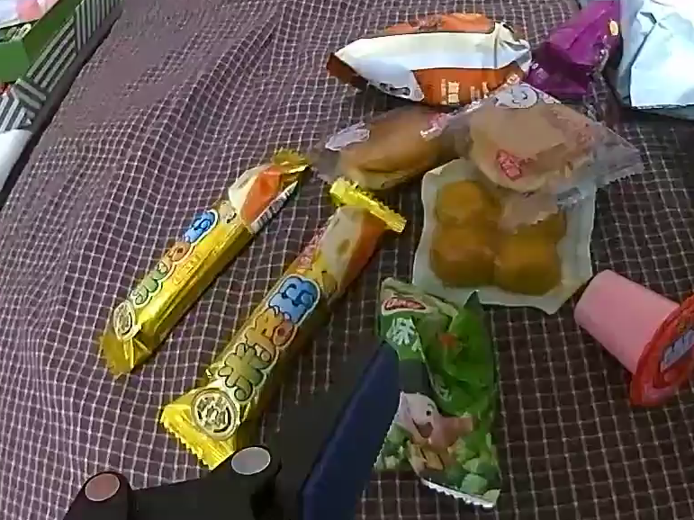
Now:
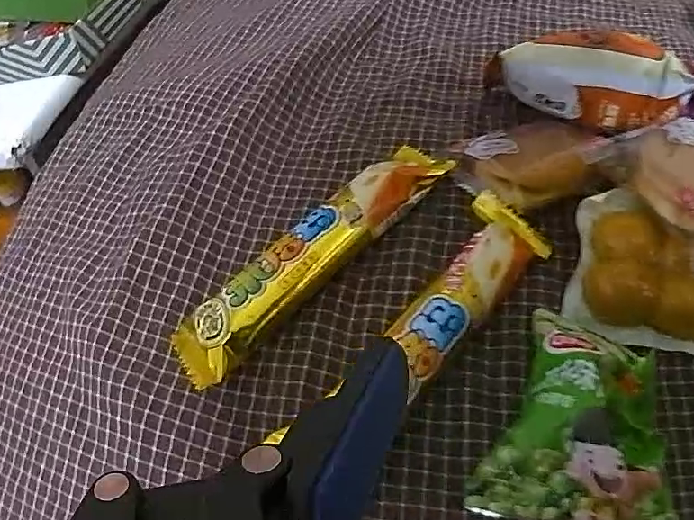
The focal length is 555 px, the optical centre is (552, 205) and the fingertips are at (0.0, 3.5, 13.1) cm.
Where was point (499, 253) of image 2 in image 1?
[347, 232]
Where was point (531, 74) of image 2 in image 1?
[370, 66]
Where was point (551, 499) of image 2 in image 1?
[390, 449]
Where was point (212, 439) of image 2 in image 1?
[133, 419]
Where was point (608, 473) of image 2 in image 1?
[422, 419]
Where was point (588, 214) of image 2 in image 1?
[431, 187]
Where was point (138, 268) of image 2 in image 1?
[72, 286]
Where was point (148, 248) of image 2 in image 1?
[79, 268]
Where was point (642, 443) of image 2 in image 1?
[470, 394]
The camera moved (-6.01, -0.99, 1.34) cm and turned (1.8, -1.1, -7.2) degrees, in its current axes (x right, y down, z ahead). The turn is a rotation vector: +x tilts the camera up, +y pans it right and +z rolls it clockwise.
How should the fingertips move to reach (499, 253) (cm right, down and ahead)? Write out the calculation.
Same point in image 1: (347, 232)
Lens distortion: too large to triangulate
Depth ~ 20.0 cm
Right of the camera = (x - centre x) * depth / focal length = (499 - 552) * 20.0 / 555 = -1.9 cm
Down from the camera = (y - centre y) * depth / focal length = (253 - 205) * 20.0 / 555 = 1.7 cm
Offset = (right, down, depth) - fingertips = (-1.9, 1.7, 20.0) - (0.0, 3.5, 13.1) = (-1.9, -1.8, 6.9) cm
Between the fingers? no
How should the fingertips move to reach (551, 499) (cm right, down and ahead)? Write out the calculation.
Same point in image 1: (390, 449)
Lens distortion: too large to triangulate
Depth ~ 14.9 cm
Right of the camera ~ 0.0 cm
Down from the camera ~ 8.8 cm
Offset = (right, down, depth) - fingertips = (0.0, 8.8, 14.9) - (0.0, 3.5, 13.1) = (0.0, 5.3, 1.8) cm
Between the fingers? no
